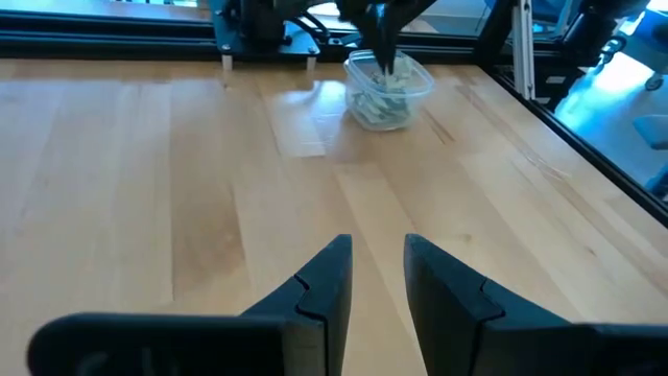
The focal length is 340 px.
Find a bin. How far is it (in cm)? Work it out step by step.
Position in the image: (388, 89)
Opposite edges: (346, 89), (431, 89)
Size in pixels = 431 - 346 = 85 px
Physical size ~ 9.1 cm
Depth = focal length * physical size / size in pixels = 340 * 9.1 / 85 = 36.4 cm
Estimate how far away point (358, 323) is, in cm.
22.0
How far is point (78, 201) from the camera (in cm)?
24.7
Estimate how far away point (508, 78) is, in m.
0.531
